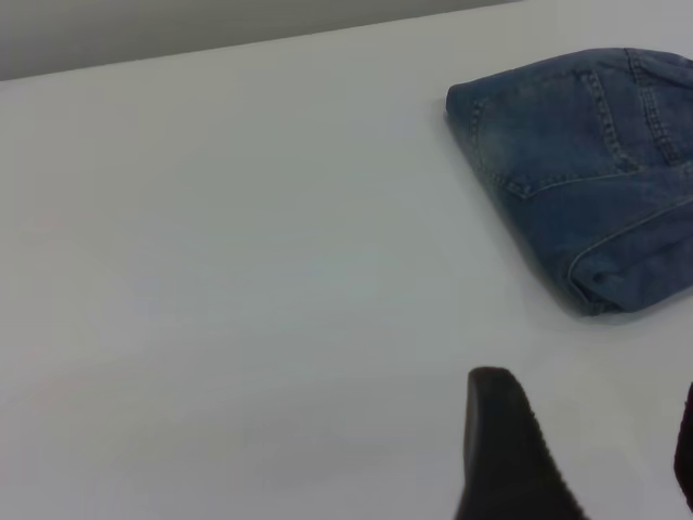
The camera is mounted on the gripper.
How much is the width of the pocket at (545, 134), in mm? 125mm
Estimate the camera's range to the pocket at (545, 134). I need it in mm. 591mm
